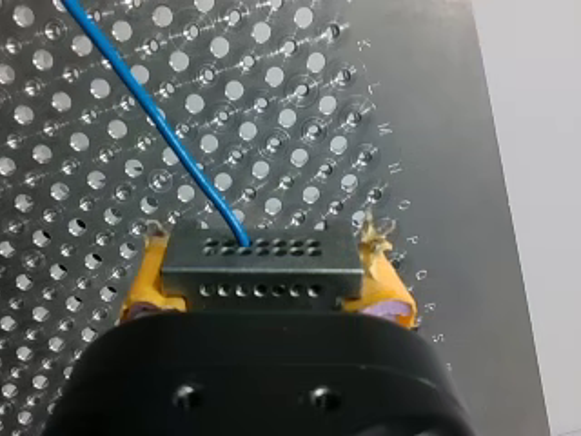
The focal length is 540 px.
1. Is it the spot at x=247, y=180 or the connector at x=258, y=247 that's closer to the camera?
the connector at x=258, y=247
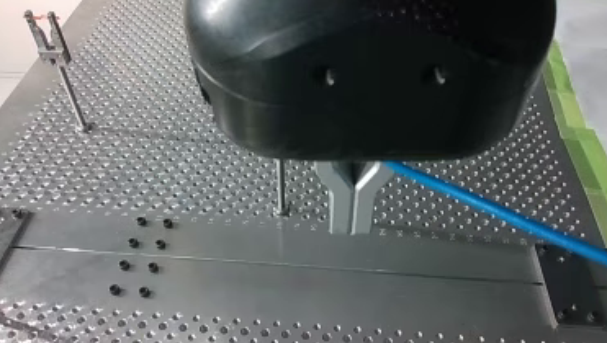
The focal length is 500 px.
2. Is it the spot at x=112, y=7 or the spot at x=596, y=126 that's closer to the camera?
the spot at x=596, y=126
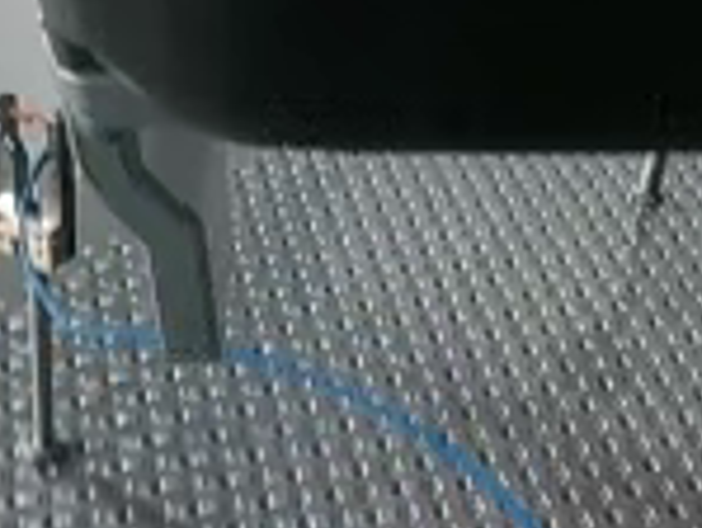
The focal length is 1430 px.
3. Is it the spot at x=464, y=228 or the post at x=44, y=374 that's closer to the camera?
the post at x=44, y=374
